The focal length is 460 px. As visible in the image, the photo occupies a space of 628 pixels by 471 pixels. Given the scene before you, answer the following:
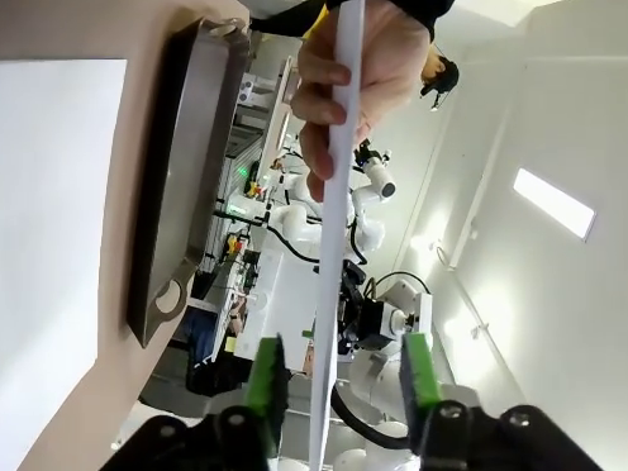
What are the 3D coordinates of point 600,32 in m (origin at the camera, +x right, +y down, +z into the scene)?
(1.543, -1.100, 1.952)

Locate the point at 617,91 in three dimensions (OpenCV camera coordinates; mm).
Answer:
(1460, -695, 1788)

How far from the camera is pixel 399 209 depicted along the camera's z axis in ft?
16.388

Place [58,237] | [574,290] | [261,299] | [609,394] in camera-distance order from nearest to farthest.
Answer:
[58,237], [609,394], [574,290], [261,299]

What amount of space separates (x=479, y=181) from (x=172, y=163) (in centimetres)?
319.8

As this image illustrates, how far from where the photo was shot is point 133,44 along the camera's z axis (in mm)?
342

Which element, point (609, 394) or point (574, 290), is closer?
point (609, 394)

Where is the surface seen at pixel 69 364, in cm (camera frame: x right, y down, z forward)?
(-22.5, 11.7, 36.6)

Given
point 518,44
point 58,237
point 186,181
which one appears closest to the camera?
point 58,237

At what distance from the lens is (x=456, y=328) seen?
318.7cm

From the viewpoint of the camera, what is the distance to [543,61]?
260.4cm

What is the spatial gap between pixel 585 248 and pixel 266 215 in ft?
5.697

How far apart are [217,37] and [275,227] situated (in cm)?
208.8

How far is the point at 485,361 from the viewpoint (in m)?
2.647

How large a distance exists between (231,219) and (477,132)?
232.9cm

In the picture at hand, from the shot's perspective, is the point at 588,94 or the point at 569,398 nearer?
the point at 569,398

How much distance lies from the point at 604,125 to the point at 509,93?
1303 mm

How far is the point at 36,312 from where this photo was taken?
0.287 metres

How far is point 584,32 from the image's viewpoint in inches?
83.68

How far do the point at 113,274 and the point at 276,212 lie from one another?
2.216m

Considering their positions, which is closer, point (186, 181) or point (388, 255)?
point (186, 181)

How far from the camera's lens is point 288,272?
274.6 centimetres

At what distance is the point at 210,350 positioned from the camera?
2643 millimetres
